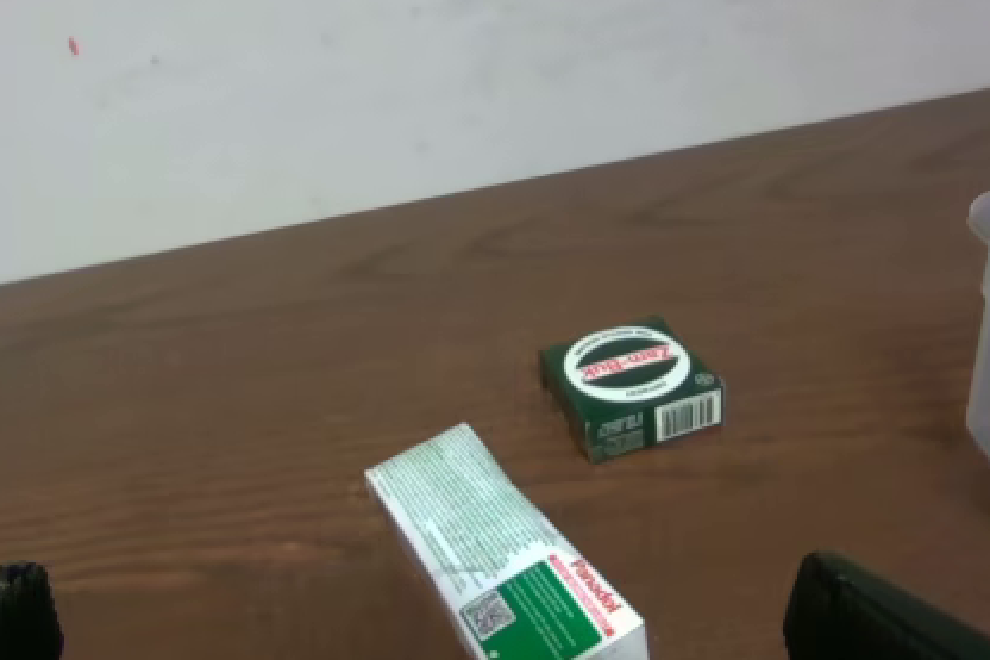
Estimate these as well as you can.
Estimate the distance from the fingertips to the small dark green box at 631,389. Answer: Approx. 261 millimeters
